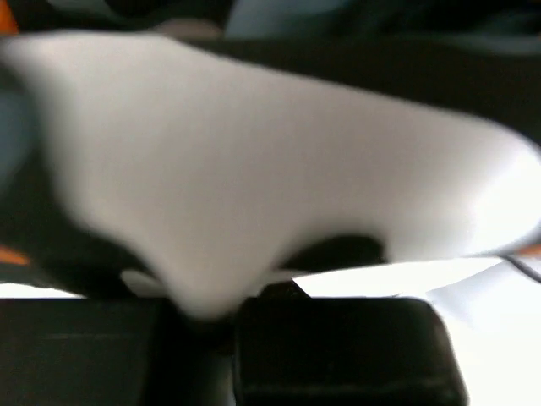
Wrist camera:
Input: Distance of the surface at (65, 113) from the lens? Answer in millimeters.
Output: ~61 mm
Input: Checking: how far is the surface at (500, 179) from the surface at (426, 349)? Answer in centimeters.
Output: ~4.6 cm
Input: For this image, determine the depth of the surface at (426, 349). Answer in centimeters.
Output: ~3.1 cm
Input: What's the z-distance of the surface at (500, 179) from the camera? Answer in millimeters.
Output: ~62 mm
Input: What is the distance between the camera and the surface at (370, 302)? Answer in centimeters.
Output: ~3.4 cm
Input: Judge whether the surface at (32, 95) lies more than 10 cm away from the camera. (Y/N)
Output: N
